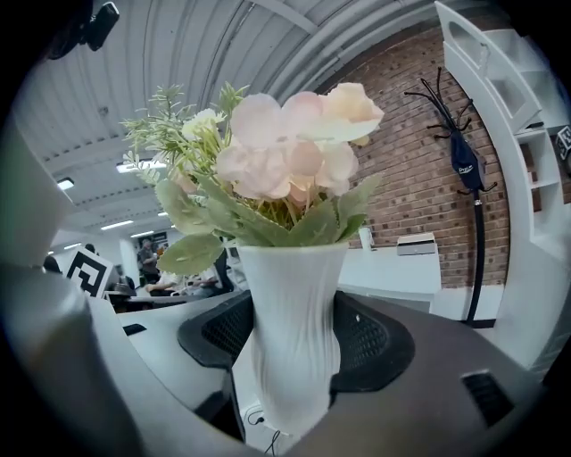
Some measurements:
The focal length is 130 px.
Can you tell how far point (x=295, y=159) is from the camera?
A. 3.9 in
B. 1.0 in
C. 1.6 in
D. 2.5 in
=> D.
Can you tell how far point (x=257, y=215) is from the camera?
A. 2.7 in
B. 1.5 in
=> A.
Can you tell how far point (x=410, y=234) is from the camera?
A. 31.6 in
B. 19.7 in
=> A.
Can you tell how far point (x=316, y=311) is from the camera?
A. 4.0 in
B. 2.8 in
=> B.
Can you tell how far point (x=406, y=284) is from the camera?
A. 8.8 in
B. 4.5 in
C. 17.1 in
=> C.
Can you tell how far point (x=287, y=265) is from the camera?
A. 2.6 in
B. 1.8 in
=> A.
